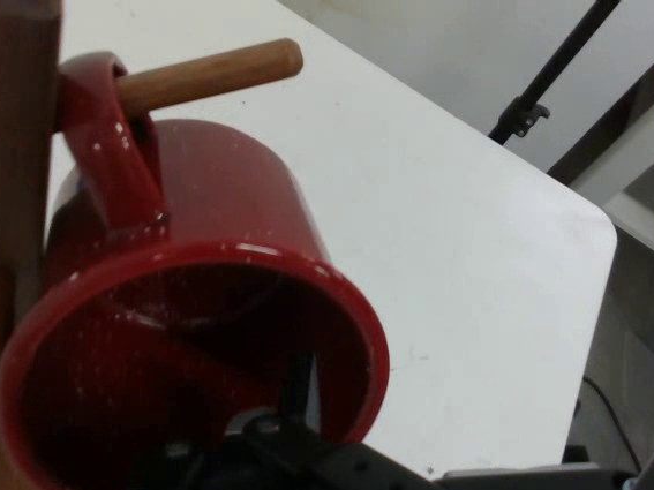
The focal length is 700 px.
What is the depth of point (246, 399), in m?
0.251
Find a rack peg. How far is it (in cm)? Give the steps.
Location: (213, 70)
Opposite edges: (120, 98), (300, 52)
Size in pixels = √((300 − 120)² + (98 − 52)²) = 186 px
Real size ≈ 4.5 cm
Distance from the camera = focal length × real size ÷ size in pixels = 700 × 4.5 ÷ 186 = 16.9 cm
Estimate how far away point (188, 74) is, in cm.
16.9
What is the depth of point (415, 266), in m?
0.521
